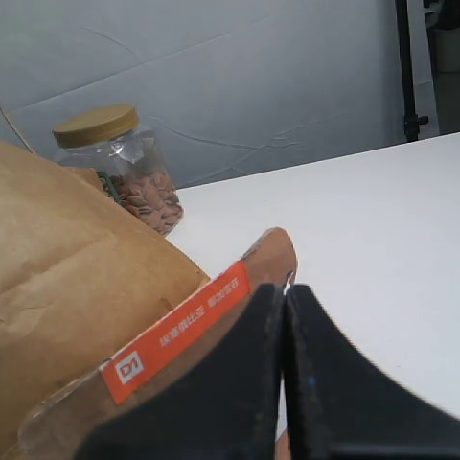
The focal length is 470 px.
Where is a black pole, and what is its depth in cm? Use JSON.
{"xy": [413, 122], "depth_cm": 90.5}
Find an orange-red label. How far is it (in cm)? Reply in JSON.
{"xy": [161, 342], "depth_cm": 17.8}
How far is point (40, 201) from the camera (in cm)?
31.5
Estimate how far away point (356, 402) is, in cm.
6.5
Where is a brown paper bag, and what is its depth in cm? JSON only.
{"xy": [72, 277], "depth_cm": 29.6}
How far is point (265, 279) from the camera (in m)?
0.22
